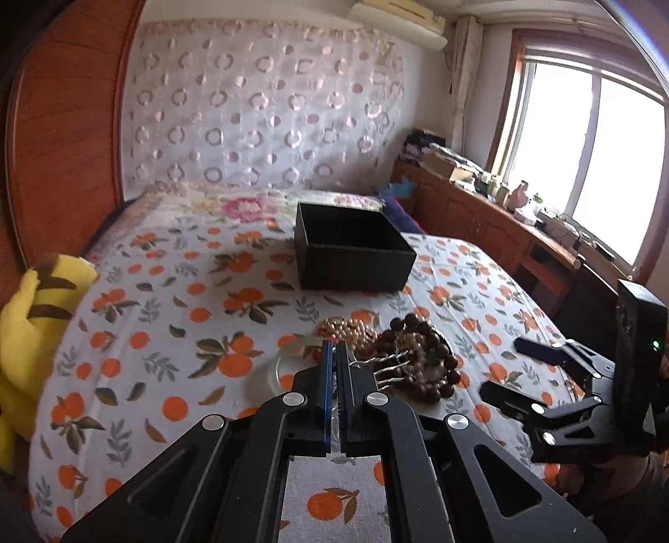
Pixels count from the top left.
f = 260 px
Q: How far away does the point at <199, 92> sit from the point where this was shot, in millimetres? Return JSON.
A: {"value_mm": 1340}
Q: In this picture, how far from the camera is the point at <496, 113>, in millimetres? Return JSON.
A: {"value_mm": 1423}
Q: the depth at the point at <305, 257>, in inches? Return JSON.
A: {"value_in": 10.2}
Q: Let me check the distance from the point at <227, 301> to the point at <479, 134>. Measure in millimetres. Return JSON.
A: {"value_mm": 2328}
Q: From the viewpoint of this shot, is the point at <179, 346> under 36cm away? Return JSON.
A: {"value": true}
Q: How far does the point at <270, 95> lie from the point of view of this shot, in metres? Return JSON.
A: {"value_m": 1.541}
